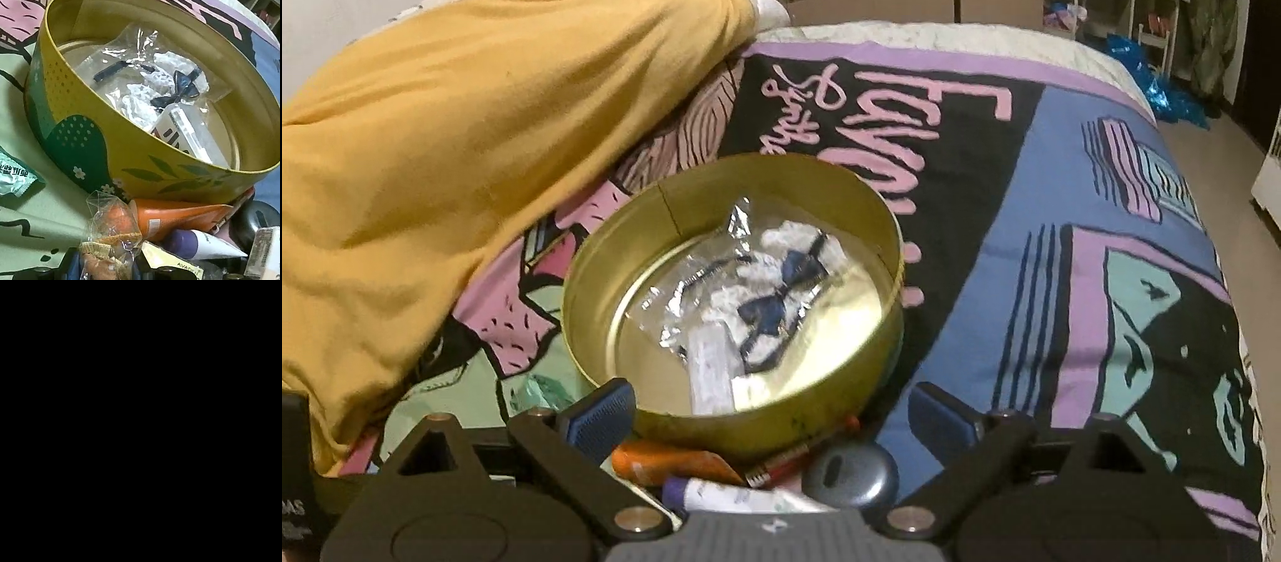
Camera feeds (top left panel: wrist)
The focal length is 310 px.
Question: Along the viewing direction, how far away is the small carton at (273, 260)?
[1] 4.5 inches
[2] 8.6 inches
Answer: 2

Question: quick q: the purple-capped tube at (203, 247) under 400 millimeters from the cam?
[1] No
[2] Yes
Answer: 2

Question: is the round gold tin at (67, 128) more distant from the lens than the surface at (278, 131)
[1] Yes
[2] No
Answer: 2

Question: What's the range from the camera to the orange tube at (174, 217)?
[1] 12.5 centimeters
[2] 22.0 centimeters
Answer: 2

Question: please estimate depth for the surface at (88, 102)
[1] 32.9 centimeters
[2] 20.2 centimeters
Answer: 2

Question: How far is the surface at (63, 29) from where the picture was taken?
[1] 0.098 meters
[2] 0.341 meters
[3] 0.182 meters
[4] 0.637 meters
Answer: 2

